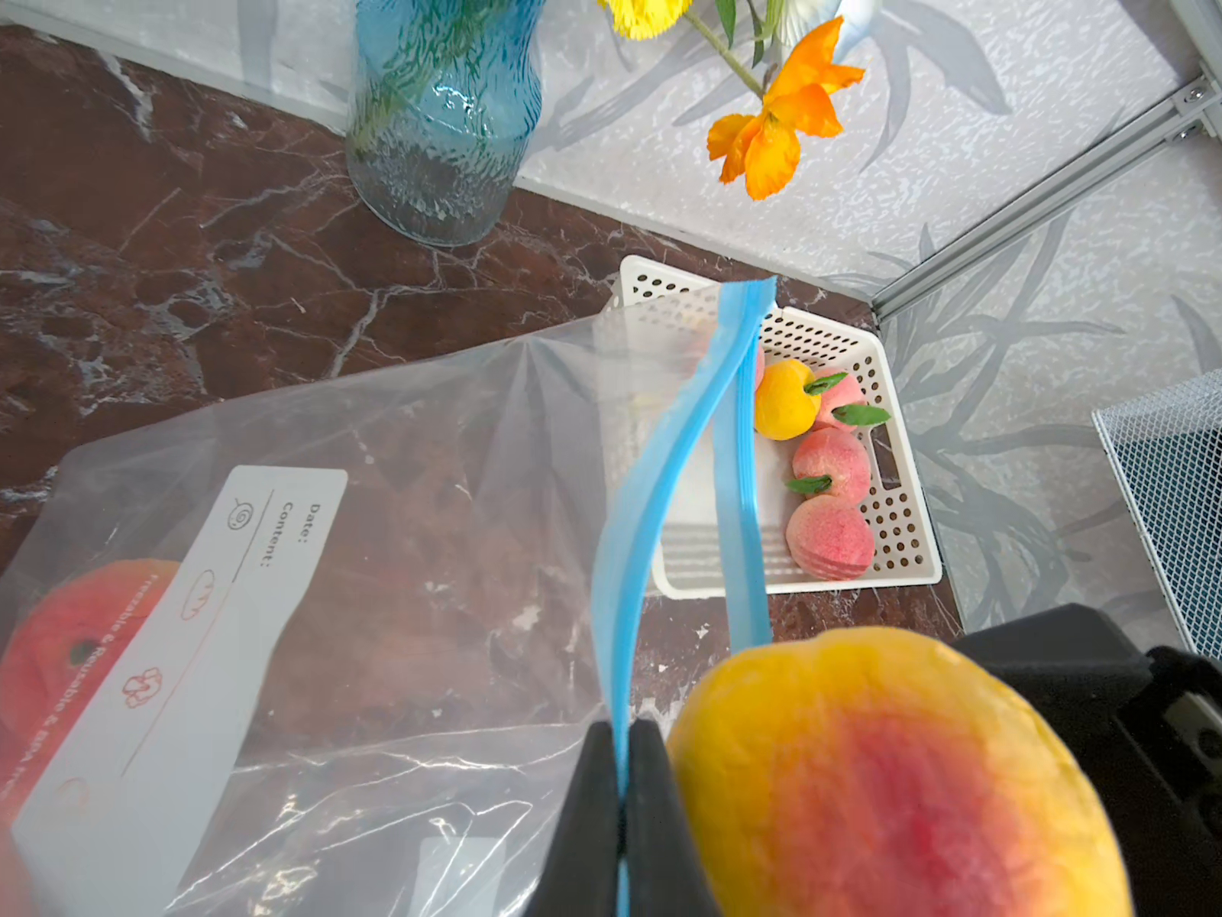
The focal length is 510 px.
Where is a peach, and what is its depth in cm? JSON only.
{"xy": [829, 453], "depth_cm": 50.9}
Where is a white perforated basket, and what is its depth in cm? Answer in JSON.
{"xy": [829, 345], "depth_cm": 57.7}
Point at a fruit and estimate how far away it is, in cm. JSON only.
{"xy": [829, 533], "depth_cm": 46.2}
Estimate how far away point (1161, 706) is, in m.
0.127
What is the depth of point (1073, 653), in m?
0.129
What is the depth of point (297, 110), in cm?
40.5
